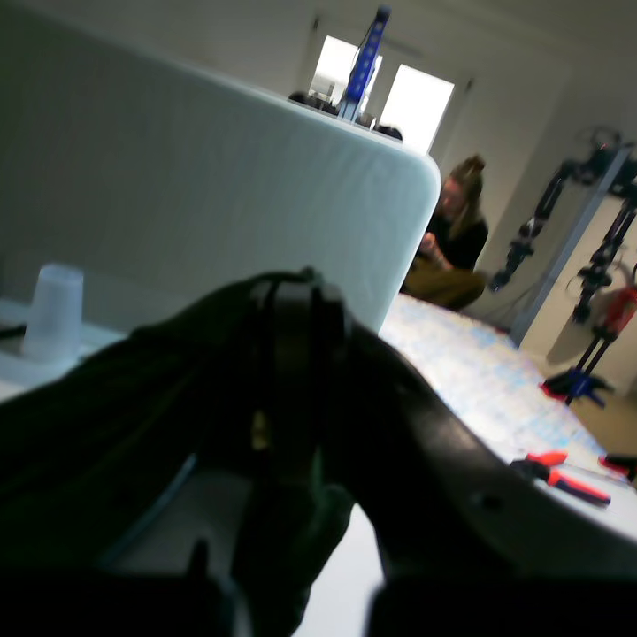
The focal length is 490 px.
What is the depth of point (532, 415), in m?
1.18
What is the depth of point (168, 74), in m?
0.68
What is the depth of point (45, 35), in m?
0.66
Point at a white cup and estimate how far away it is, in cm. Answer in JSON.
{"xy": [49, 346], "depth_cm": 71.5}
